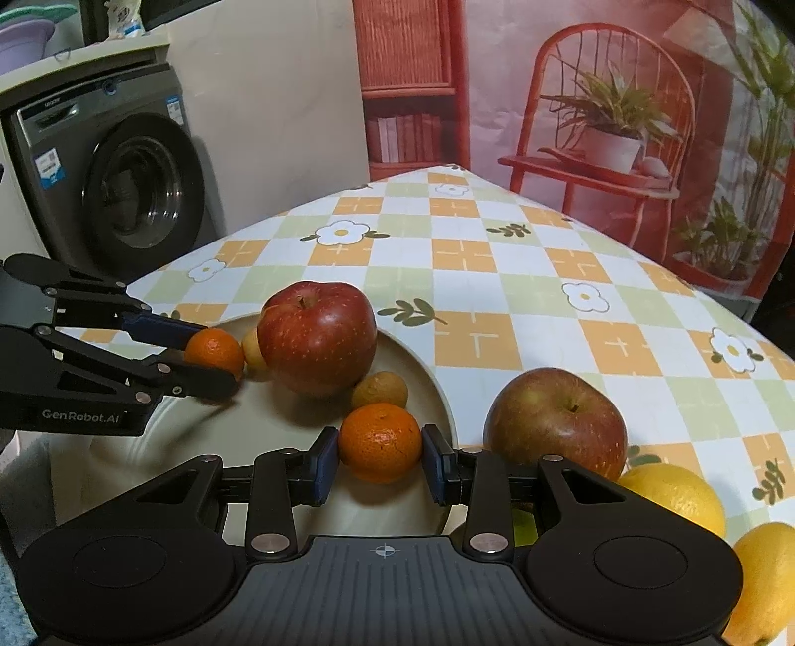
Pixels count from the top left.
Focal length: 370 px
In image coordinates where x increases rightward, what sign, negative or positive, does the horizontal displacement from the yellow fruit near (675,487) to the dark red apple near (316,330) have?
negative
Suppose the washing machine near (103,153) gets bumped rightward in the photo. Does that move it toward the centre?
yes
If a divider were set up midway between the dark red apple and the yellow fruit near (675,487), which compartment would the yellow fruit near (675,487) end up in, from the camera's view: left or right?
right
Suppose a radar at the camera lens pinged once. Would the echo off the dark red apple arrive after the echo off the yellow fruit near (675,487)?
yes
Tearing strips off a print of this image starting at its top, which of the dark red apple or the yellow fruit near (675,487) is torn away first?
the dark red apple
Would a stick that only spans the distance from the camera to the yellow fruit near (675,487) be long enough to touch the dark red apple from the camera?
no
